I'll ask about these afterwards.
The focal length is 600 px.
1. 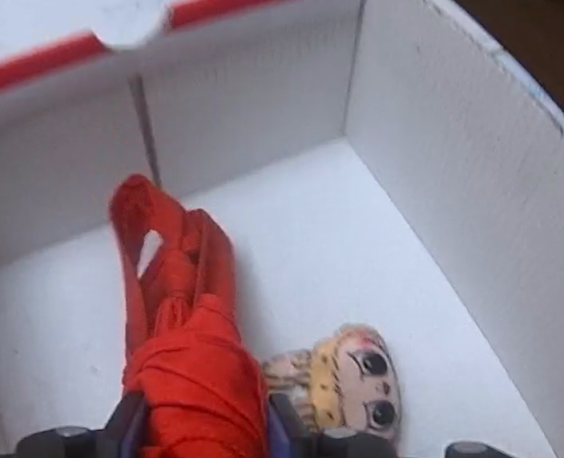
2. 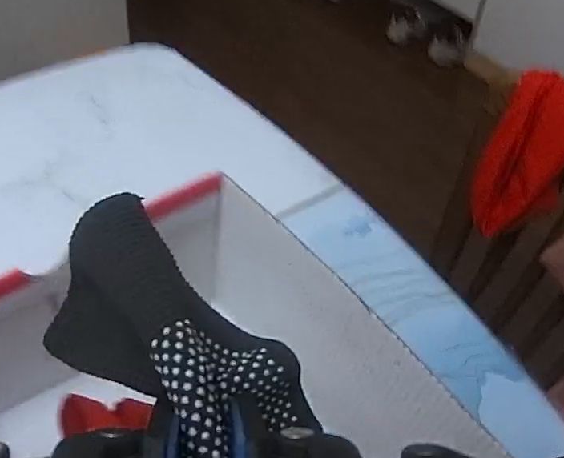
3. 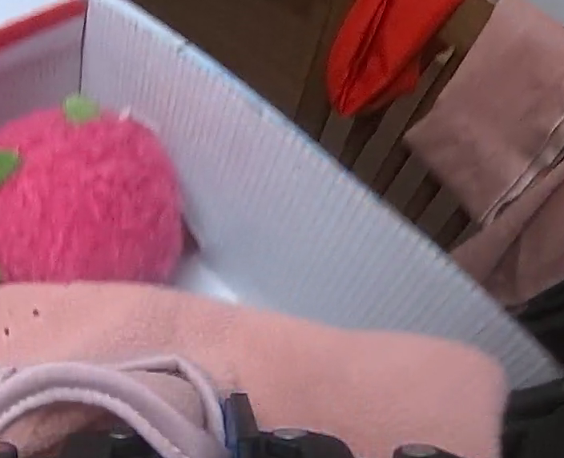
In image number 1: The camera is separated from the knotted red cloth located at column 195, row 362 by 134 millimetres.
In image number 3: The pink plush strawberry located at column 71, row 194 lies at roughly 187 millimetres from the camera.
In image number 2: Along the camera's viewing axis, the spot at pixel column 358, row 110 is 1743 millimetres out.
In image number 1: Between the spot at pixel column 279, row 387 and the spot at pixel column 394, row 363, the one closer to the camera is the spot at pixel column 279, row 387.
